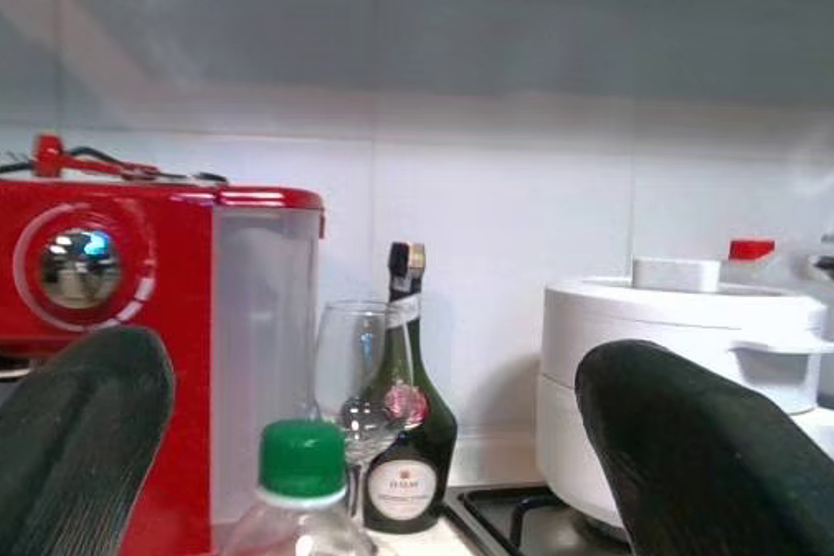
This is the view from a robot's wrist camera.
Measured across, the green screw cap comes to 29 millimeters.
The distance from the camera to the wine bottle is 533 millimeters.
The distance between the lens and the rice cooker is 422 millimeters.
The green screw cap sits 227 millimeters from the camera.
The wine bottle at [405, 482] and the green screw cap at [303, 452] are 331 millimeters apart.
